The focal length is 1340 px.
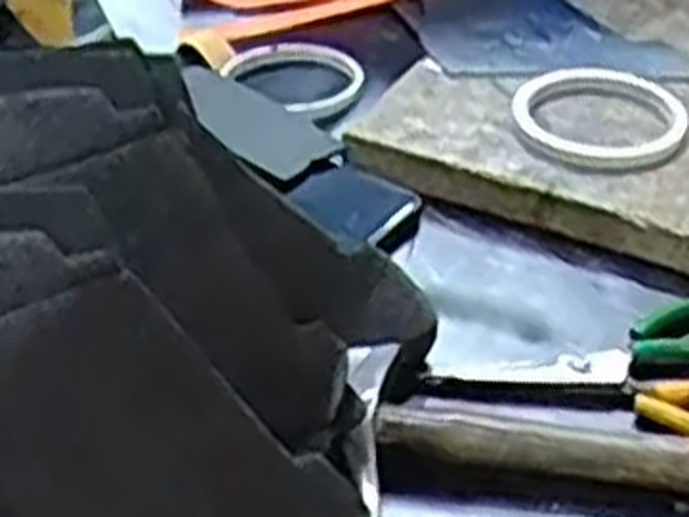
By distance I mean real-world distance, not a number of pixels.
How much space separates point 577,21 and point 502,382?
31.6cm

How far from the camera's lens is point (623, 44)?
773 millimetres

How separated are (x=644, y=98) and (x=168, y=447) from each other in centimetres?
38.2

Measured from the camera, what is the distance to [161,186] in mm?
472

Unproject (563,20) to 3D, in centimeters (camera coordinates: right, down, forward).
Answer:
(13.3, -14.5, 80.9)

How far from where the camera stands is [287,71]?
79.2 cm

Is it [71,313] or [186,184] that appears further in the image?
[186,184]

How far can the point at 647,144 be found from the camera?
689 millimetres

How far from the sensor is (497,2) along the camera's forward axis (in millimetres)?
823

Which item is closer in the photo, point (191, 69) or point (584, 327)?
point (584, 327)

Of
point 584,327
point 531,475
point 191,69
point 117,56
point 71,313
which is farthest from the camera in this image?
point 191,69

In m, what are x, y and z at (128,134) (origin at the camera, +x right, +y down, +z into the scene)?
(-0.075, -0.043, 0.465)

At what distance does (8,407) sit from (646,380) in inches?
10.94

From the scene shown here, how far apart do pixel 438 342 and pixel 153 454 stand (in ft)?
0.66

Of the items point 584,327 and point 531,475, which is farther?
point 584,327

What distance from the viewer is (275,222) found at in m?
0.50

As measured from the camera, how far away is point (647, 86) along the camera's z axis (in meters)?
0.73

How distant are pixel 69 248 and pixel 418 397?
0.20m

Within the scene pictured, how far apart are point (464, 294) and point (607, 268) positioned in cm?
7.3

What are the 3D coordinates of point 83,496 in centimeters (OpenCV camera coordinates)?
(-8.5, 7.7, 43.4)

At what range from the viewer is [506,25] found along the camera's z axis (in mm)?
803

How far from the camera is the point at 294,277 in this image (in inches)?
19.96

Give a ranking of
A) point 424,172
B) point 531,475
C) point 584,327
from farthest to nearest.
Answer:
point 424,172 > point 584,327 > point 531,475
